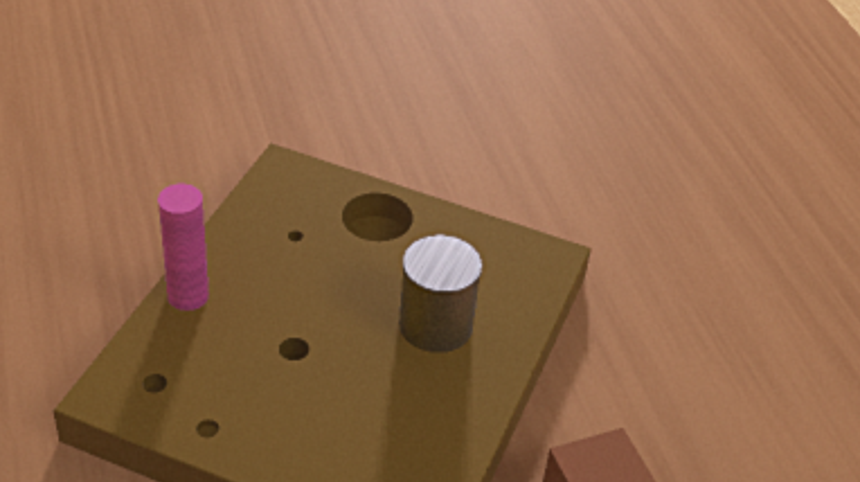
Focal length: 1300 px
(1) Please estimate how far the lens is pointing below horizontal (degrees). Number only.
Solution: 44
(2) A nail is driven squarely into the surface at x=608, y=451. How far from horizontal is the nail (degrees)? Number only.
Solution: 90
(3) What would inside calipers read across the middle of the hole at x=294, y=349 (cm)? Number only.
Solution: 1.2
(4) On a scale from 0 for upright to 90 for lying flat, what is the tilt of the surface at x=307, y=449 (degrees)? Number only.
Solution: 90
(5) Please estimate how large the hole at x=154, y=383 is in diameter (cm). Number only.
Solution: 0.9
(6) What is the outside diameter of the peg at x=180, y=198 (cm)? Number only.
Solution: 1.6
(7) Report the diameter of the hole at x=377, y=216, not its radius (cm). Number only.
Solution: 3.0
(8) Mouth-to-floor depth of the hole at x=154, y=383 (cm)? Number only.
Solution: 0.7
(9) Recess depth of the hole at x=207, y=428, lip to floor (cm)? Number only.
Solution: 0.3
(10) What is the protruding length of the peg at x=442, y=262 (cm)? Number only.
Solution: 3.4
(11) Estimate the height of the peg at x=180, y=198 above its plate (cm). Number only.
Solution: 5.2
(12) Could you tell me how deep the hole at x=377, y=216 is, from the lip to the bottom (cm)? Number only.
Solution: 1.4
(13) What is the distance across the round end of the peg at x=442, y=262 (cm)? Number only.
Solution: 2.9
